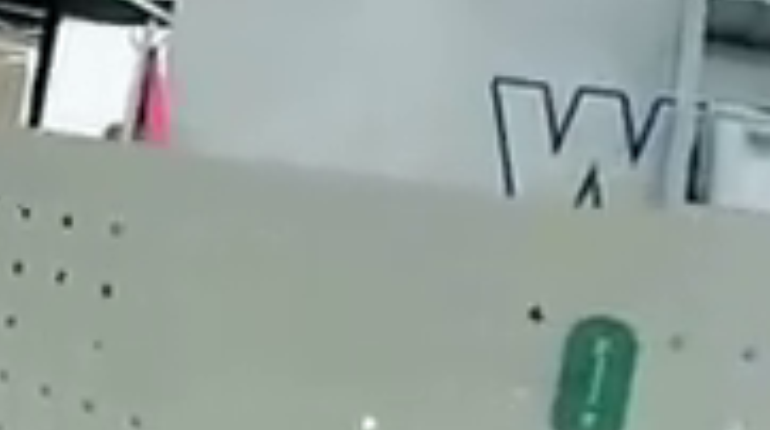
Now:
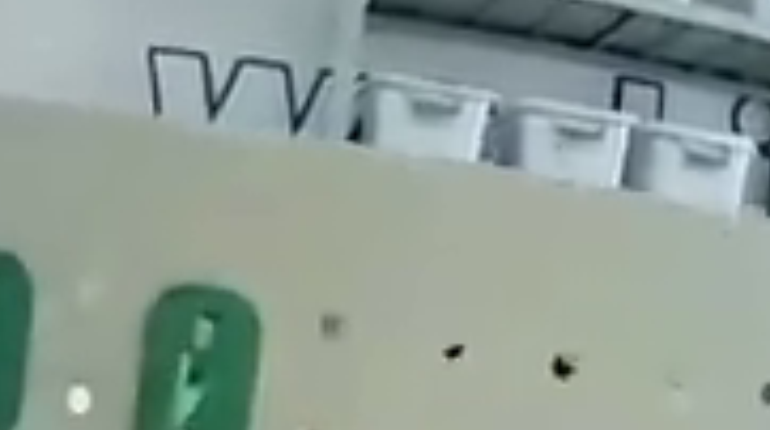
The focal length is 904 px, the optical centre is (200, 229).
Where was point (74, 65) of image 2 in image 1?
[420, 99]
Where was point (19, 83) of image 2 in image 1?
[370, 113]
